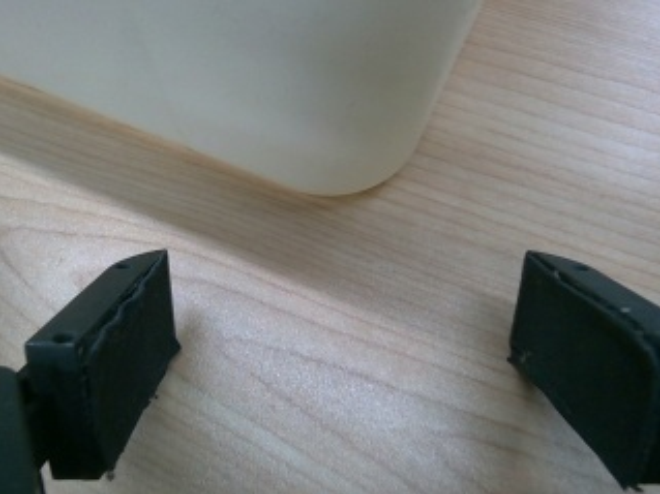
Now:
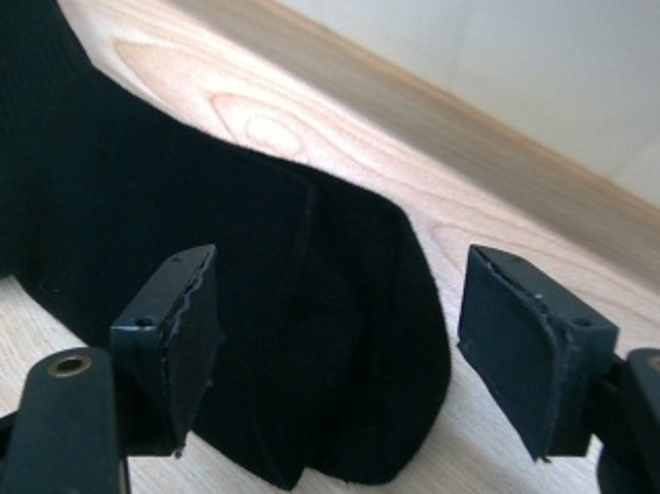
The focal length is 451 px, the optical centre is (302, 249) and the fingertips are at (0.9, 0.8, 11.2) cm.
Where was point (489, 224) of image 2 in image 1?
[66, 218]
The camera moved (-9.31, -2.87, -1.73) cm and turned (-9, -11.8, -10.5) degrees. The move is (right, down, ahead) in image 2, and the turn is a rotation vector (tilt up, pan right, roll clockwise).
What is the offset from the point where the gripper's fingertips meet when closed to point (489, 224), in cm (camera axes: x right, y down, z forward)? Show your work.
Same point in image 1: (66, 218)
Lens distortion: small
With the camera's turn undone = (66, 218) rotated by (9, 11.8, 10.5) degrees = (184, 118)
Shift in x = 184 - 489 = -305 px
Pixels from centre = 184 - 302 = -118 px
Depth = (focal length · move right - pixels from centre · move ahead) / shift = (451 · (-9.31) - (-118) · (-1.73)) / (-305) = (-4198.81 - 204.14) / (-305) = -4402.95 / (-305) = 14.4 cm
Right of the camera = (x - centre x) · depth / focal length = (489 - 302) · 14.4 / 451 = 6.0 cm
Down from the camera = (y - centre y) · depth / focal length = (224 - 249) · 14.4 / 451 = -0.8 cm
Offset = (right, down, depth) - fingertips = (6.0, -0.8, 14.4) - (0.9, 0.8, 11.2) = (5.1, -1.6, 3.2) cm
Would closing now pinch that exact spot? no
